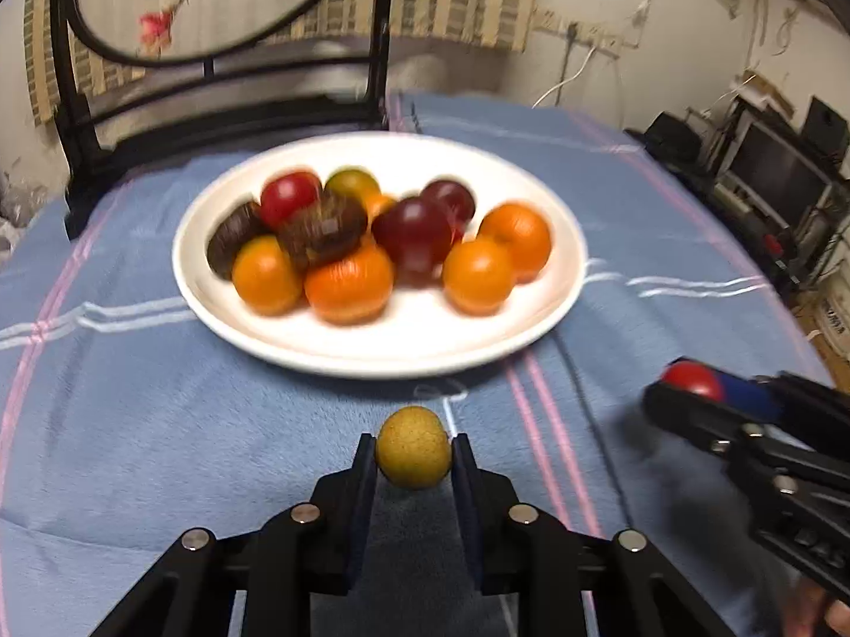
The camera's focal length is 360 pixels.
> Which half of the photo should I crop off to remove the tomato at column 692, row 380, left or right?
right
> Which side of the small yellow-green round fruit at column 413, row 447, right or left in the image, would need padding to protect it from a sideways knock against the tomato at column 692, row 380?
right
